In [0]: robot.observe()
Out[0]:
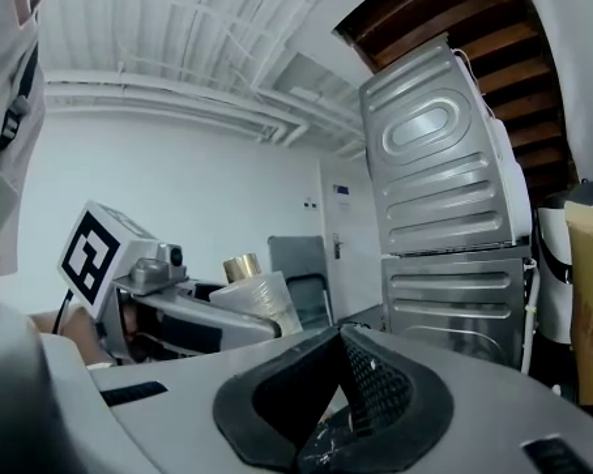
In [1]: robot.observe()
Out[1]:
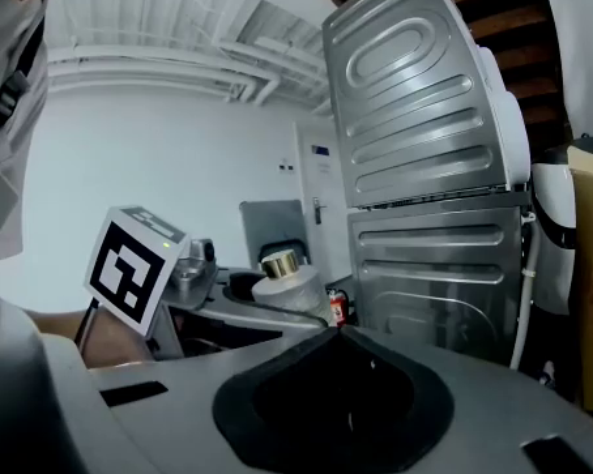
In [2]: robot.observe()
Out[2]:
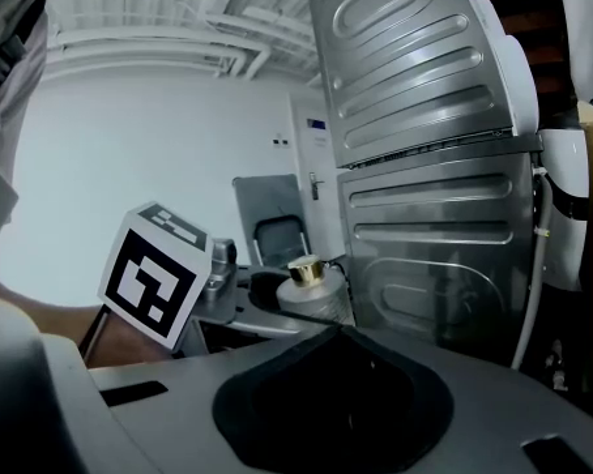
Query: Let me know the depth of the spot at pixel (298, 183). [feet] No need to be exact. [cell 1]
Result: Approx. 7 feet
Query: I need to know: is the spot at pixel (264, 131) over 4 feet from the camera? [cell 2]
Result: Yes
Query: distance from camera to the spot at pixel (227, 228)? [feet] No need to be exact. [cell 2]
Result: Approx. 6 feet
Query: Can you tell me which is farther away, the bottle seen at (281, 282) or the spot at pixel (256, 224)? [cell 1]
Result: The spot at pixel (256, 224)
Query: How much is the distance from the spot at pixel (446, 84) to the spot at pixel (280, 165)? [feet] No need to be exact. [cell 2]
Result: Approx. 6 feet
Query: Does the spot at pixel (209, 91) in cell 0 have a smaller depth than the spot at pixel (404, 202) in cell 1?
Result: No
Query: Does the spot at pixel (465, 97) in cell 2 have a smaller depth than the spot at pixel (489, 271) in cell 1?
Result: Yes
